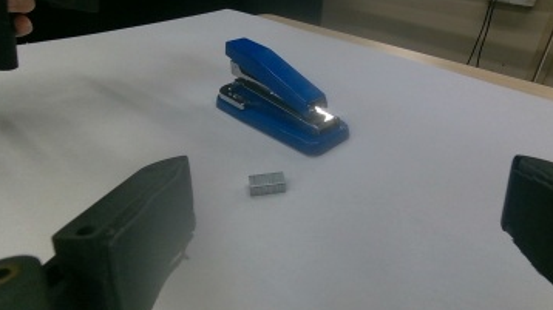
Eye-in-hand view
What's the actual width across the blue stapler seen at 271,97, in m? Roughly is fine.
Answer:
about 0.06 m
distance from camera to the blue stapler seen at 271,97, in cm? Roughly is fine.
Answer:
about 29 cm
